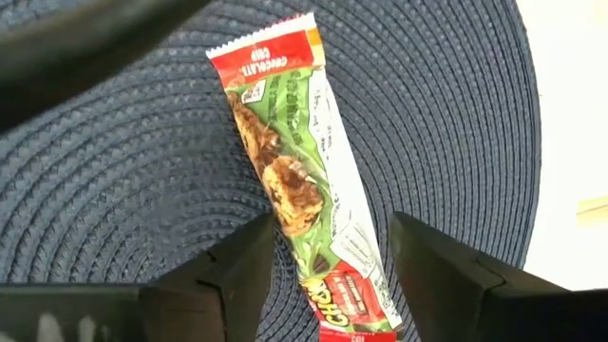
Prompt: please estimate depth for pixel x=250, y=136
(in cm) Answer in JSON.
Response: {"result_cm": 10.4}

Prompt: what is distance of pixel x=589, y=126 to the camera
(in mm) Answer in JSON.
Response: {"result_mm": 189}

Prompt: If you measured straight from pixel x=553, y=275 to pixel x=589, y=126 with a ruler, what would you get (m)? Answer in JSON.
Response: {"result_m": 0.102}

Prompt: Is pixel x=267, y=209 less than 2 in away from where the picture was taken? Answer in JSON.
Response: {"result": false}

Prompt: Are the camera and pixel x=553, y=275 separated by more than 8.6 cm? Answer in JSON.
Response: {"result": true}

